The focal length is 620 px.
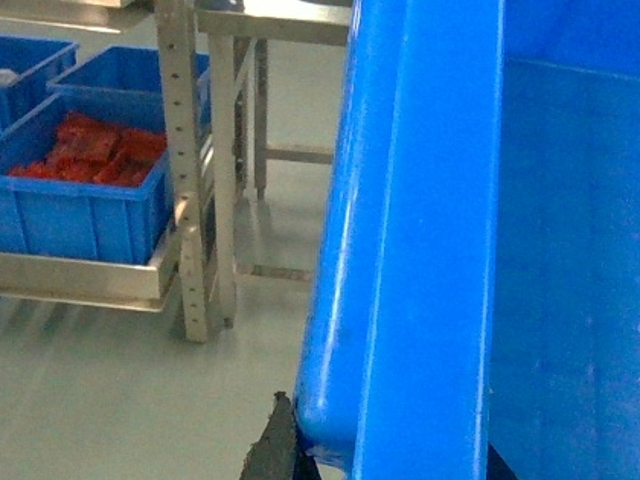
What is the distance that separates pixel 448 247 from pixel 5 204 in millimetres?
1146

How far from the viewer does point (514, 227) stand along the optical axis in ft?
0.896

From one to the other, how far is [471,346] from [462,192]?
2.1 cm

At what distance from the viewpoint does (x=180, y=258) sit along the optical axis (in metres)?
1.244

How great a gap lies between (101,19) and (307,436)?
2.986 ft

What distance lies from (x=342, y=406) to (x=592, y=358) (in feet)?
0.641

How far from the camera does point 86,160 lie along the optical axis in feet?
4.304

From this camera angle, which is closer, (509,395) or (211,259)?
(509,395)

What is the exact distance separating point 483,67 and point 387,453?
56 millimetres

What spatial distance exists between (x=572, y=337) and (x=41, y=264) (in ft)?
3.436

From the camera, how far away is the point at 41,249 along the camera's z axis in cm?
112.2

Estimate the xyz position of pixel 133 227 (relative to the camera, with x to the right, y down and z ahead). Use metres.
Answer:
(-0.328, -0.021, 1.093)

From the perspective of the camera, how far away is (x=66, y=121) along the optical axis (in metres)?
1.428

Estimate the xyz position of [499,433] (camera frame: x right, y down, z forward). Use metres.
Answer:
(0.068, 0.074, 0.229)

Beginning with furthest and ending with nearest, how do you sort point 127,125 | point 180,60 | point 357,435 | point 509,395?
point 127,125, point 180,60, point 509,395, point 357,435

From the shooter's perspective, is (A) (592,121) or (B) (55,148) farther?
(B) (55,148)

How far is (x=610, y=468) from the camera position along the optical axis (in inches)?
8.67

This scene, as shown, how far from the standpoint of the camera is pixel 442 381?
70 mm

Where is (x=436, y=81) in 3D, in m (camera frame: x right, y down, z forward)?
(0.017, -0.022, 0.089)

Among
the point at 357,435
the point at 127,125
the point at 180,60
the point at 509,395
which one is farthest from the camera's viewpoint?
the point at 127,125

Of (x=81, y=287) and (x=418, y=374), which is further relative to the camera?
(x=81, y=287)

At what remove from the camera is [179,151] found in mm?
1119

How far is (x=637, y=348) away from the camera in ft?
0.790
